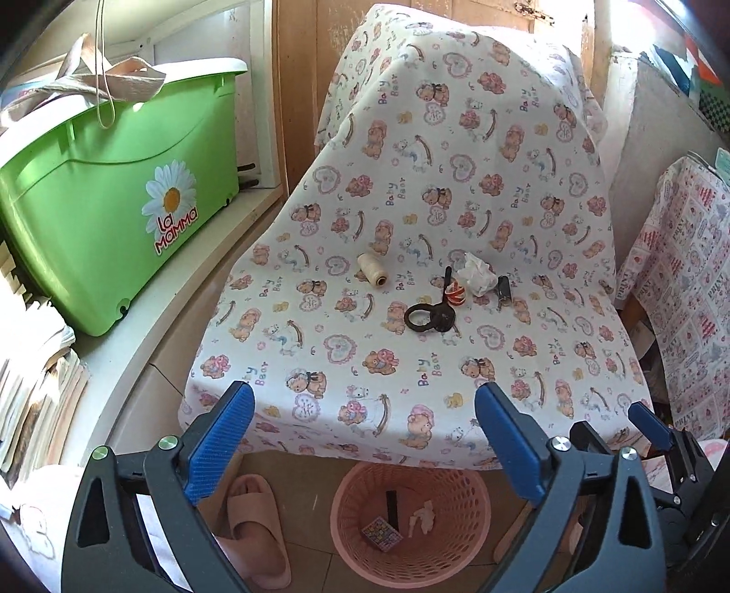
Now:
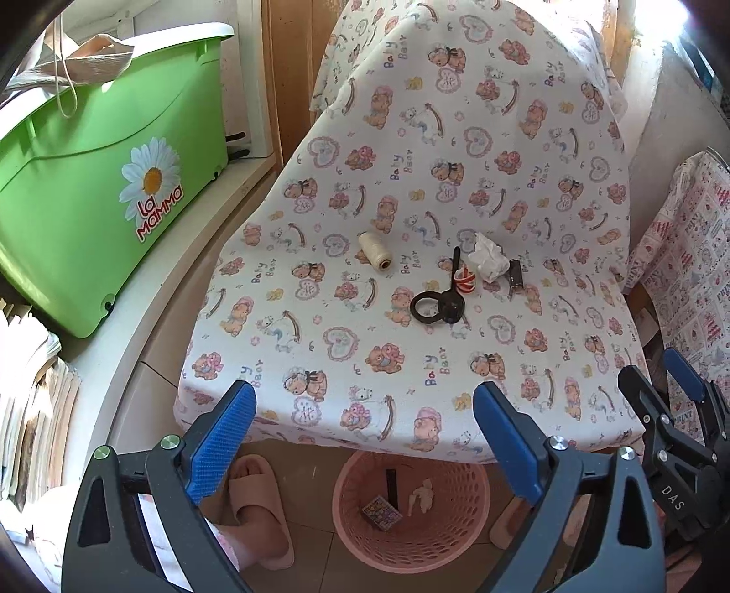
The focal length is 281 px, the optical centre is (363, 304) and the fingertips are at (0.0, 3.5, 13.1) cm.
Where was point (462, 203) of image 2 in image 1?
[451, 225]
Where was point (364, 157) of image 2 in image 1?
[363, 184]
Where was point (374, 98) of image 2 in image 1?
[370, 132]
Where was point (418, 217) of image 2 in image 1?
[412, 240]
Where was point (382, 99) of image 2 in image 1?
[377, 132]
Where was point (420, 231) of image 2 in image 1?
[414, 253]
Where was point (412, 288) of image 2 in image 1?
[406, 302]
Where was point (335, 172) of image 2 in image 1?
[336, 198]
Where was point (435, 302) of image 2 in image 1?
[427, 314]
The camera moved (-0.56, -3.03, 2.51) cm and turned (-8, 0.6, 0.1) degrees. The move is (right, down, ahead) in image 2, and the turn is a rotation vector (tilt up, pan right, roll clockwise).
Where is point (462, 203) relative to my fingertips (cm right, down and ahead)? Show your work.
Same point in image 1: (451, 225)
Lens distortion: too large to triangulate
Depth by eye ~ 30.4 cm
Right of the camera ~ 11.8 cm
Down from the camera ~ -12.1 cm
Offset = (right, down, depth) - fingertips = (11.8, -12.1, 30.4) - (0.0, 3.5, 13.1) = (11.8, -15.6, 17.3) cm
Would closing now pinch that exact spot? no
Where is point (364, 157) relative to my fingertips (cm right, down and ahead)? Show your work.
Same point in image 1: (363, 184)
Lens distortion: too large to triangulate
Depth by eye ~ 27.2 cm
Right of the camera ~ 0.2 cm
Down from the camera ~ -15.8 cm
Offset = (right, down, depth) - fingertips = (0.2, -15.8, 27.2) - (0.0, 3.5, 13.1) = (0.2, -19.3, 14.1) cm
Would closing now pinch that exact spot? no
